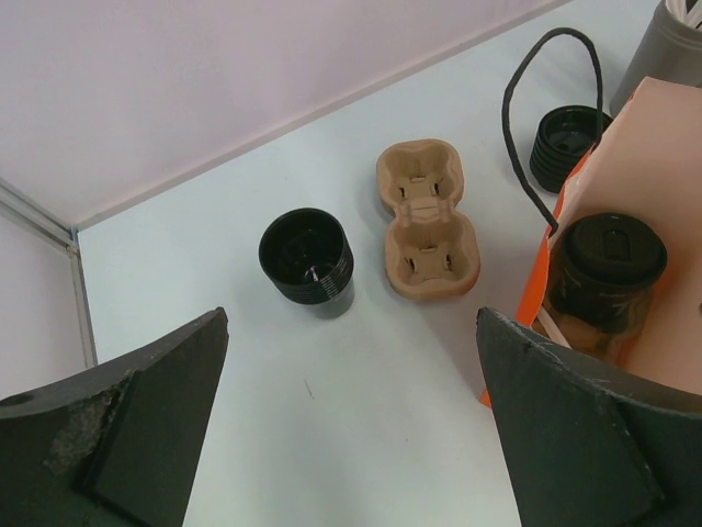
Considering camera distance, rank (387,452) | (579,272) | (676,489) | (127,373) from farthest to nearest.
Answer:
(387,452), (579,272), (127,373), (676,489)

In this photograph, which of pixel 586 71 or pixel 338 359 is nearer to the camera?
pixel 338 359

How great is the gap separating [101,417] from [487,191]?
1.863 feet

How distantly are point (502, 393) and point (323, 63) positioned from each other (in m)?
0.632

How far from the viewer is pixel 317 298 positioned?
0.442m

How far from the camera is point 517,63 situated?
26.66 inches

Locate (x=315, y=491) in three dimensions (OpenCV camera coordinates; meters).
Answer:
(-0.042, 0.239, 0.454)

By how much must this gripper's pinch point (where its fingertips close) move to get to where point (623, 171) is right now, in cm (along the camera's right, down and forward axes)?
(23.6, -10.0, 22.1)

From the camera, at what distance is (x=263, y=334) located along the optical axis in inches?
21.32

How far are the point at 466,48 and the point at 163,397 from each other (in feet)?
2.500

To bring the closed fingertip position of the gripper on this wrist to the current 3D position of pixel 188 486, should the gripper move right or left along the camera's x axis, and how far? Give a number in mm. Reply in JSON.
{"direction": "left", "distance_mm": 44}

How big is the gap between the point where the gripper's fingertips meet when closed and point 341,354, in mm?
375

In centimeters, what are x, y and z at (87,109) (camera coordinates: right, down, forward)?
(-34.9, -20.5, 55.2)

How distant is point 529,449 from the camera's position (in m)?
0.104

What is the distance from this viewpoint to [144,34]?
51.1 centimetres

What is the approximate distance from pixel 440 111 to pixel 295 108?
0.231 metres

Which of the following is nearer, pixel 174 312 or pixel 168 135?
pixel 174 312

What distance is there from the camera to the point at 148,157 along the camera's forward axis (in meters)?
0.648

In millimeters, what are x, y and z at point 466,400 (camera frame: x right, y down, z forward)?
(123, 147, 471)

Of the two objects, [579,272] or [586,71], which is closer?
[579,272]

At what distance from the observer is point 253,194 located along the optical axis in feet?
2.109

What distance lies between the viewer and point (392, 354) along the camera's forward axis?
19.89 inches

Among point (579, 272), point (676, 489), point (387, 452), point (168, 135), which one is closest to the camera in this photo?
point (676, 489)

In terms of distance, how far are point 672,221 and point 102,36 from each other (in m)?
0.635

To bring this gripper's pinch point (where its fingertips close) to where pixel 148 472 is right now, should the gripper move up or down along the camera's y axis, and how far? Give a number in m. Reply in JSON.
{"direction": "down", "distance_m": 0.027}

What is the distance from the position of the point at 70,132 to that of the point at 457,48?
601mm

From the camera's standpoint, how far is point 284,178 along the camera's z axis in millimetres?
647
